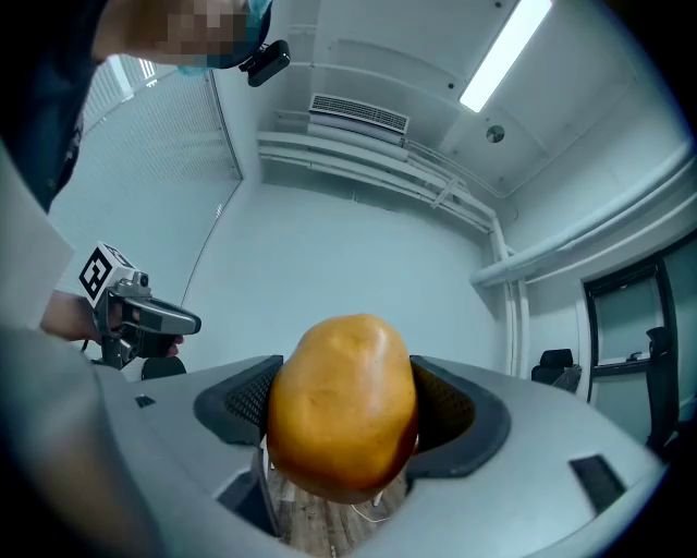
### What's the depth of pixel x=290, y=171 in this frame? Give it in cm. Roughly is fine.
184 cm from the camera.

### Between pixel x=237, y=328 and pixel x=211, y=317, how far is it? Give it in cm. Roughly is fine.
Around 26 cm.

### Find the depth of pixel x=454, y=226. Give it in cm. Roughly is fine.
Close to 213 cm.

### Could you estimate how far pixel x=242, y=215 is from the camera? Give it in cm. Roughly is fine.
Depth: 150 cm.

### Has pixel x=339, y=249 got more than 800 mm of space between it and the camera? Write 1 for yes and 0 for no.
1

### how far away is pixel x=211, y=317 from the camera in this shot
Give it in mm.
The depth is 1135 mm.

